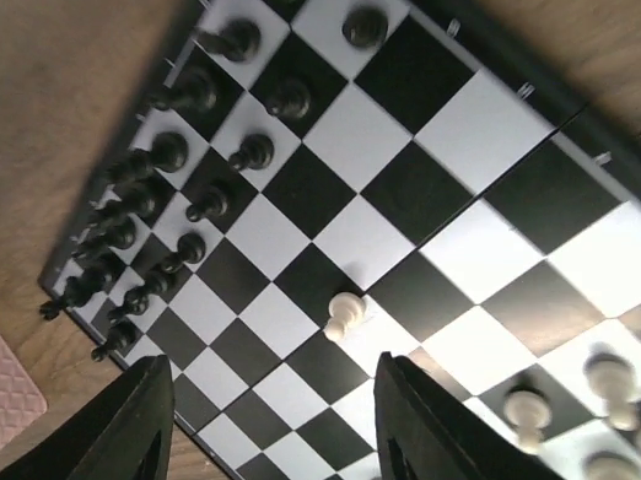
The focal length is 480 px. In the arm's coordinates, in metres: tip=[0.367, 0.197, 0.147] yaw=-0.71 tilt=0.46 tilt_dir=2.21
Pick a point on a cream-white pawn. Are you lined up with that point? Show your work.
Cream-white pawn: at (348, 307)
Going straight down, the gripper lands at: (397, 212)
Offset right in the picture ≈ -0.017 m
Offset up in the picture ≈ -0.046 m
Picture right, in the arm's axes = (cos(yaw), sin(yaw)) = (cos(-0.71), sin(-0.71)) = (0.758, -0.652)
Picture up, in the arm's axes = (-sin(yaw), cos(yaw)) = (0.652, 0.758)
Move = offset right * picture right + offset up * picture up = -0.017 * (0.758, -0.652) + (-0.046) * (0.652, 0.758) = (-0.043, -0.024) m
Goal = tip + move = (0.367, 0.197) + (-0.043, -0.024) = (0.324, 0.173) m
Length of the move = sqrt((-0.043)^2 + (-0.024)^2) = 0.049 m
Lined up (within 0.02 m)? 0.049 >= 0.02, so no
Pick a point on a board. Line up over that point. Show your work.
Board: at (448, 187)
Going straight down, the gripper lands at: (397, 212)
Offset right in the picture ≈ 0.018 m
Offset up in the picture ≈ 0.013 m
Picture right, in the arm's axes = (cos(yaw), sin(yaw)) = (cos(-0.71), sin(-0.71)) = (0.758, -0.652)
Picture up, in the arm's axes = (-sin(yaw), cos(yaw)) = (0.652, 0.758)
Move = offset right * picture right + offset up * picture up = 0.018 * (0.758, -0.652) + 0.013 * (0.652, 0.758) = (0.022, -0.002) m
Goal = tip + move = (0.367, 0.197) + (0.022, -0.002) = (0.389, 0.195) m
Length of the move = sqrt(0.022^2 + (-0.002)^2) = 0.022 m
Lined up before the move (within 0.02 m)? 0.022 >= 0.02, so no
